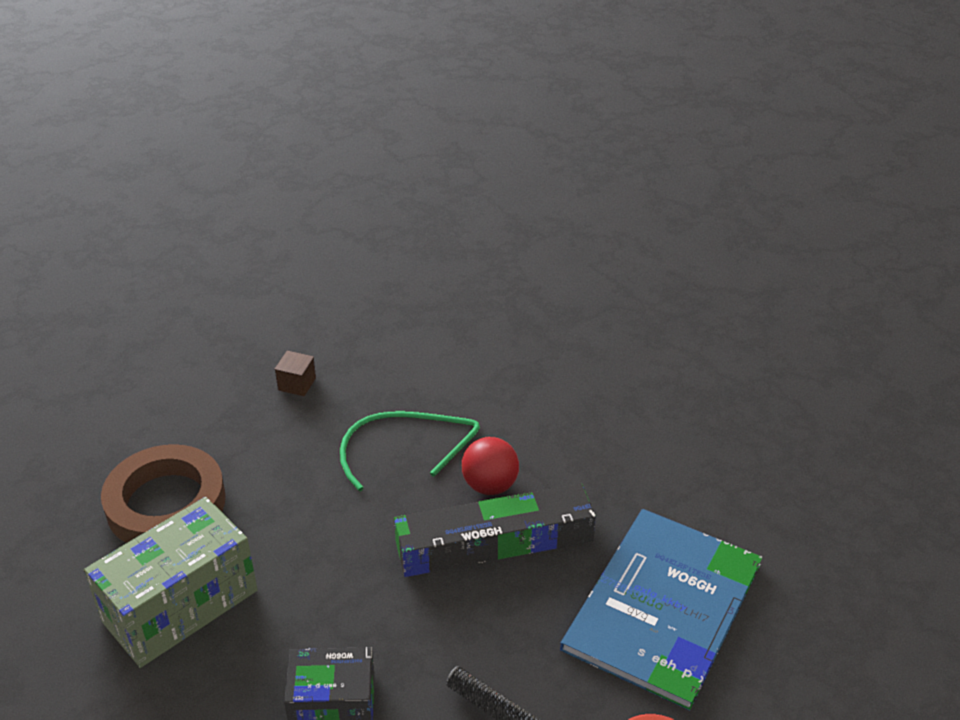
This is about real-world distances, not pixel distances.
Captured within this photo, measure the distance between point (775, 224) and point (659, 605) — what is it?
65.5 centimetres

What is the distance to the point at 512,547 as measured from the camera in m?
1.094

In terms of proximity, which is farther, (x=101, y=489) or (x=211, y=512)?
(x=101, y=489)

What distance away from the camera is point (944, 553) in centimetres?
110.8

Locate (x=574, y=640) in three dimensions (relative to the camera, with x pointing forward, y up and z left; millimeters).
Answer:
(1018, -244, -82)

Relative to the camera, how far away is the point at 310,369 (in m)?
1.271

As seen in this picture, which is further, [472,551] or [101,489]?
[101,489]

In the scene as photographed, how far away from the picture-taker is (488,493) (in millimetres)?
1142

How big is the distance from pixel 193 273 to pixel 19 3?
35.00 inches

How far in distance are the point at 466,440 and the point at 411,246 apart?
0.358m

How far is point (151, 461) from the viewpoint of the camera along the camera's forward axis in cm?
116.3

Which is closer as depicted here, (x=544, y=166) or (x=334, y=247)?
(x=334, y=247)

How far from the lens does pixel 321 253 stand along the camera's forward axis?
1469 millimetres

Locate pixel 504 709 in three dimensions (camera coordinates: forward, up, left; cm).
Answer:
(95.5, -28.5, -2.0)

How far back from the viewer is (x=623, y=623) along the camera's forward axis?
3.386 ft

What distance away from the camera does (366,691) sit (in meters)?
0.948

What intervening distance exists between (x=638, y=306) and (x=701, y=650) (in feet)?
1.615
